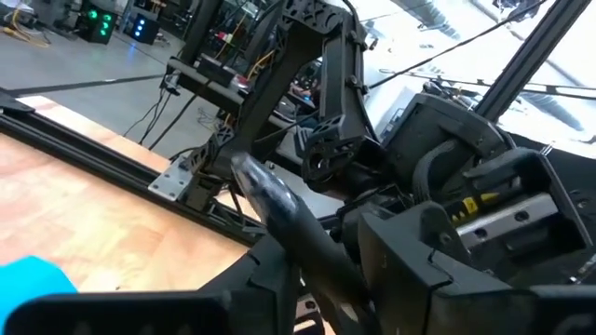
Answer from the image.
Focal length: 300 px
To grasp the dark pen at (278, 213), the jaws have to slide left.
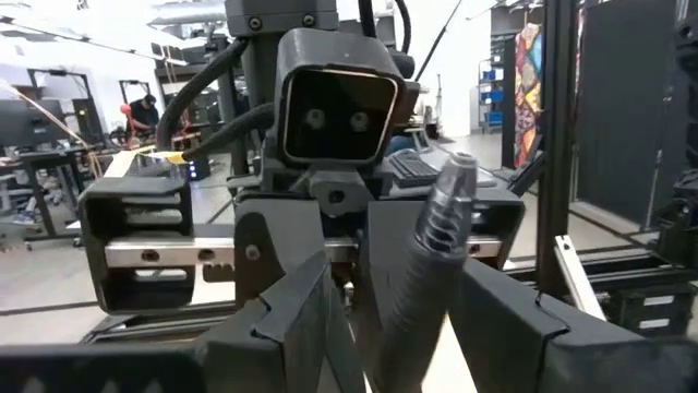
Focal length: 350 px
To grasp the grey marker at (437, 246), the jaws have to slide right.
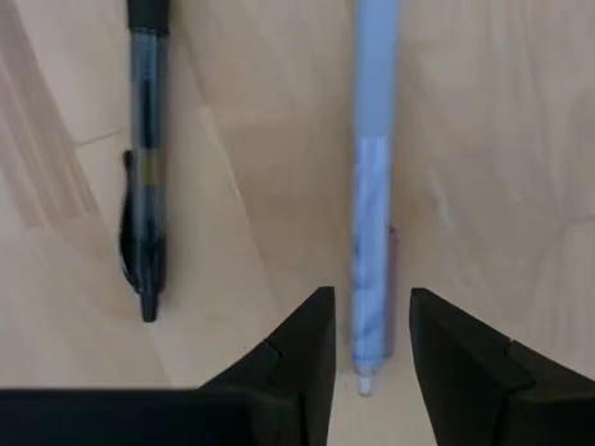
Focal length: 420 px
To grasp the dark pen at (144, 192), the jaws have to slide left.
